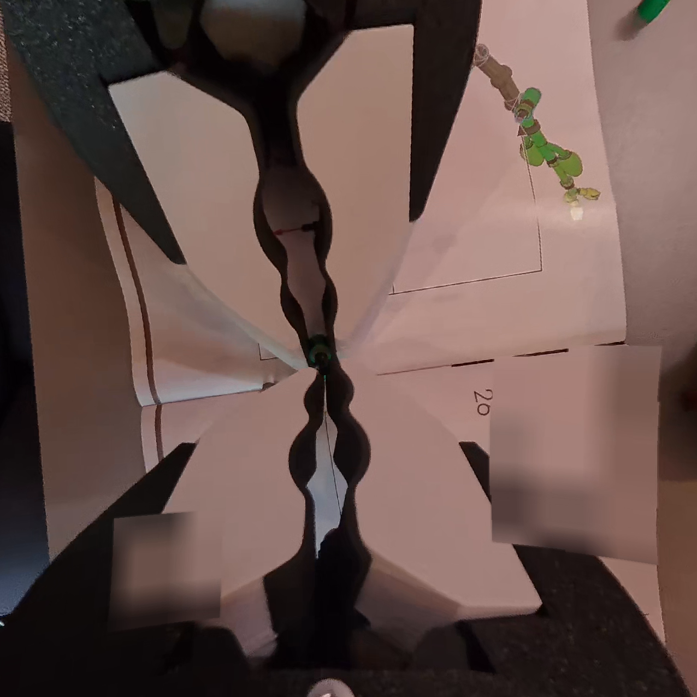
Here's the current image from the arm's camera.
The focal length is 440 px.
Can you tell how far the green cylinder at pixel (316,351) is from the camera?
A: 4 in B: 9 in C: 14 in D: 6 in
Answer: D
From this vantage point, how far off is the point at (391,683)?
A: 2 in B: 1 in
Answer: A
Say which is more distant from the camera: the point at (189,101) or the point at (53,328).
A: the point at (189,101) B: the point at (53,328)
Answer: B
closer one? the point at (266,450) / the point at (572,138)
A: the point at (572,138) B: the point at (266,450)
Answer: B
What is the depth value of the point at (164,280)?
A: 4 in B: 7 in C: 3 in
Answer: B
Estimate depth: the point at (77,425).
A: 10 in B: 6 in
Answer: B
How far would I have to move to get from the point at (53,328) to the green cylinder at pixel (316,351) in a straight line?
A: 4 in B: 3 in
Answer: A
